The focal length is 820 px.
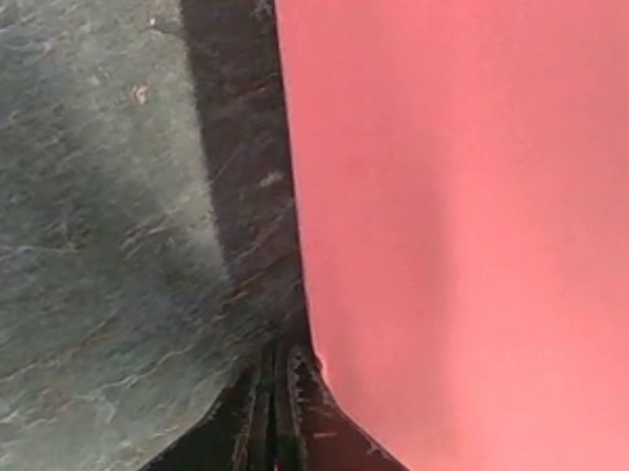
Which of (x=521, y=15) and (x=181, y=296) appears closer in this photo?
(x=521, y=15)

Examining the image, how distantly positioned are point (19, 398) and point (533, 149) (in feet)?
0.296

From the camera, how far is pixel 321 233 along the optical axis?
0.116m

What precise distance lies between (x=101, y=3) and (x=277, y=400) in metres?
0.062

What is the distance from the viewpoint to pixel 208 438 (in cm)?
10.0

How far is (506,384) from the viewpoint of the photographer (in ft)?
0.413

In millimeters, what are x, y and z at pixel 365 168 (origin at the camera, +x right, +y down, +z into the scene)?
(7, -9, 111)

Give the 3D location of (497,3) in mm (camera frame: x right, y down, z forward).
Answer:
(22, -28, 101)

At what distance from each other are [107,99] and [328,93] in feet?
0.116

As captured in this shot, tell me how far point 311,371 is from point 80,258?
4.0cm

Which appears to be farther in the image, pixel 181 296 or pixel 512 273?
pixel 181 296

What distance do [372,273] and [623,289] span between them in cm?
3.6

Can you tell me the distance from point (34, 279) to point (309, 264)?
1.74 inches

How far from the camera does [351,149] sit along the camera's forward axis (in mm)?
110

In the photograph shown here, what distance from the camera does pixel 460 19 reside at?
10.2 cm

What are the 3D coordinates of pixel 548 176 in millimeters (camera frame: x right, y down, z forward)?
(31, -8, 111)

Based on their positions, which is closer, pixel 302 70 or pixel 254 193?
pixel 302 70

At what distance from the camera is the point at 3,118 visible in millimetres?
116

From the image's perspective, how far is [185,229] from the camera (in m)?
0.133

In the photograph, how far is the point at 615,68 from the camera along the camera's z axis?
0.343ft

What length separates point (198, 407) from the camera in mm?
148
